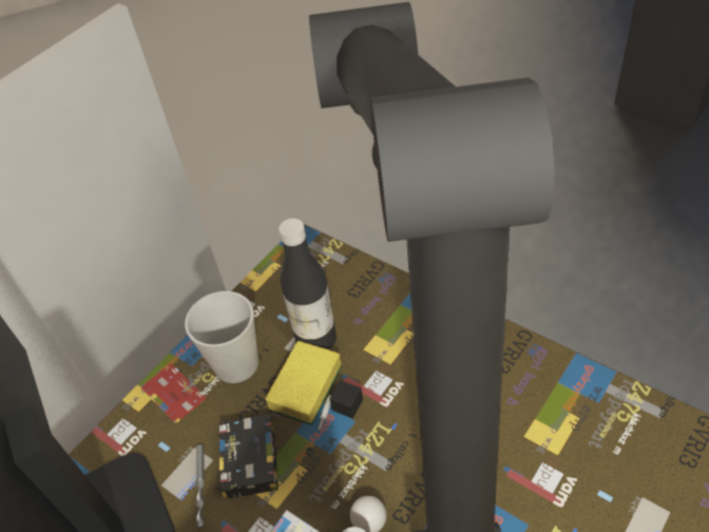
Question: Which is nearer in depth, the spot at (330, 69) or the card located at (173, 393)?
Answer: That would be the spot at (330, 69).

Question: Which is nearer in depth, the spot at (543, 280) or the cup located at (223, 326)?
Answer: That would be the cup located at (223, 326).

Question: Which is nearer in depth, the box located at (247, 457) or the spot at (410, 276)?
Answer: That would be the spot at (410, 276).

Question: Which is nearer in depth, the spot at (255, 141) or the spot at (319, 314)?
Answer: That would be the spot at (319, 314).

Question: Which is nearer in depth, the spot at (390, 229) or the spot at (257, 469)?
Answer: That would be the spot at (390, 229).

